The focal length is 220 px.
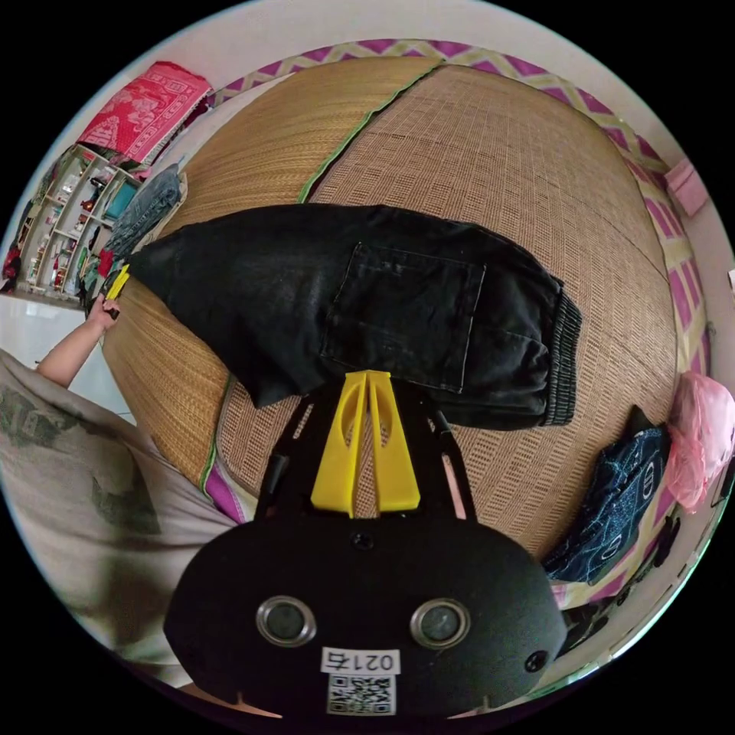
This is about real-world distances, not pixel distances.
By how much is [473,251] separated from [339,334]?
18.3cm

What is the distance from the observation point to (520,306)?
0.18 m

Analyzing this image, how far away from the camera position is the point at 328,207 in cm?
24.6

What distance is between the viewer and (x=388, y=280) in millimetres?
231

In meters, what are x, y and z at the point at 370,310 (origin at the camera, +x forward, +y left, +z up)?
(0.234, 0.001, 0.072)

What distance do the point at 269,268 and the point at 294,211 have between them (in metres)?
0.10

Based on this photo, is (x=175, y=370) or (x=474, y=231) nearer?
(x=474, y=231)

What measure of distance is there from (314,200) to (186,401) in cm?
39.2

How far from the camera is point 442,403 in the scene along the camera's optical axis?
0.707 feet

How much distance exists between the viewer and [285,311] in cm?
25.2

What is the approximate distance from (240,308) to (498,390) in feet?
1.08

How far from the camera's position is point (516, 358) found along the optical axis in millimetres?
183

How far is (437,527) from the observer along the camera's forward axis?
4.6cm

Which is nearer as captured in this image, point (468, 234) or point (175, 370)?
point (468, 234)

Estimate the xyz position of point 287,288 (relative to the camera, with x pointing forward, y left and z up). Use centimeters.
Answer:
(25.2, 10.6, 11.0)

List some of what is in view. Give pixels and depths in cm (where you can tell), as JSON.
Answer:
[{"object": "black jeans", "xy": [360, 306], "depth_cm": 23.8}, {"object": "pink bag", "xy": [700, 436]}, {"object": "back pocket", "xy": [403, 318], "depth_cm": 22.5}, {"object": "woven mat", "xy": [497, 168]}, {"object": "dark patterned cloth", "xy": [612, 497]}]

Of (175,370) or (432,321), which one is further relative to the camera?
(175,370)

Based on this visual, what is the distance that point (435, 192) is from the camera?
0.760ft
